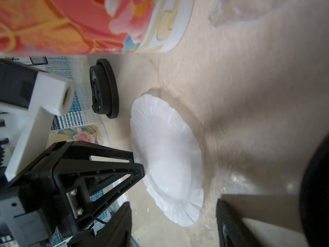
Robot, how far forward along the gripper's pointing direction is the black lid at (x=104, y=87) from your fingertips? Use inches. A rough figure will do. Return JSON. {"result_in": 6}
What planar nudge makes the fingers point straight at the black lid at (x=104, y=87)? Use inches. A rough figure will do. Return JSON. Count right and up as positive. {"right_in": -4, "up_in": 2}
